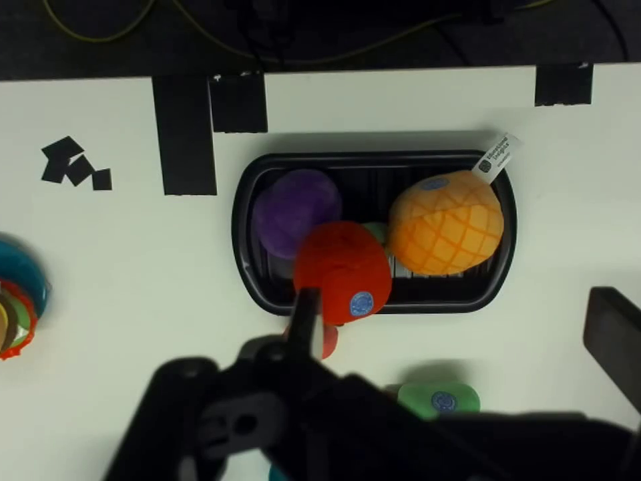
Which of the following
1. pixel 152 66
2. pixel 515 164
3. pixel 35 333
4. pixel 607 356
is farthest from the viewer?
pixel 152 66

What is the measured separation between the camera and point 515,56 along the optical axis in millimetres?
1096

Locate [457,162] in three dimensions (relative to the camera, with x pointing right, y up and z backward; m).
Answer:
(0.124, 0.070, -0.435)

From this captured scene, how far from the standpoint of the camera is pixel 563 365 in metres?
0.501

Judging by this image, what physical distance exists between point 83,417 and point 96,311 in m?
0.130

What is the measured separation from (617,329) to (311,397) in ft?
0.311

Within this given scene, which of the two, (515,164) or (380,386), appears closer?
(515,164)

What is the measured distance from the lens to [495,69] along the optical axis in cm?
43.5

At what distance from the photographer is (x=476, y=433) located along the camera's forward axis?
0.292 ft

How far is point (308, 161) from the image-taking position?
444 mm

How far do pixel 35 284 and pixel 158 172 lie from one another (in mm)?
168

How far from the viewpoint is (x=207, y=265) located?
0.499 metres

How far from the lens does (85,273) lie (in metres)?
0.510

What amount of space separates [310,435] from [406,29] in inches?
44.76

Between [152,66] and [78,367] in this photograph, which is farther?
[152,66]

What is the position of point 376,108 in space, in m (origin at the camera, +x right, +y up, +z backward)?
(0.052, 0.121, -0.448)

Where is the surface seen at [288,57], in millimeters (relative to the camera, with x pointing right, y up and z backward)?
(-71, 419, -1129)

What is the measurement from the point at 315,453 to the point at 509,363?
461mm

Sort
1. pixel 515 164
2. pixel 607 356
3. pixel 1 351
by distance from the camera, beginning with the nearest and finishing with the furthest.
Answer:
pixel 607 356
pixel 515 164
pixel 1 351

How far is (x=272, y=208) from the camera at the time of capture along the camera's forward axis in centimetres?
43.0

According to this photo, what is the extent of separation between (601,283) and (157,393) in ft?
1.601

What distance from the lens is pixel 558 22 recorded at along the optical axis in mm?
1071

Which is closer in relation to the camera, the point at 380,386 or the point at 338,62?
the point at 380,386
